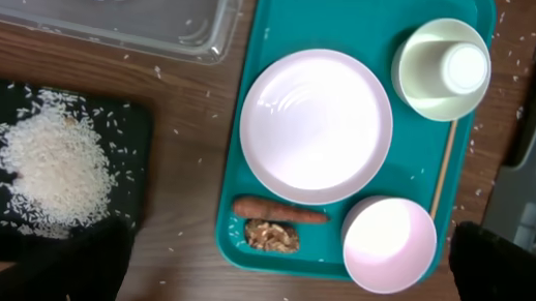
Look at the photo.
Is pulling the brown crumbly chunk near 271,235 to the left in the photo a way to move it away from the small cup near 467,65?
yes
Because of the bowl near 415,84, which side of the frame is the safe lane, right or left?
left
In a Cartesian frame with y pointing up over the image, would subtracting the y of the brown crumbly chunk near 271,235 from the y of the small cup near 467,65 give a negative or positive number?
positive
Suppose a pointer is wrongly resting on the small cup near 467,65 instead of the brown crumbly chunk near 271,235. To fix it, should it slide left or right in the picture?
left
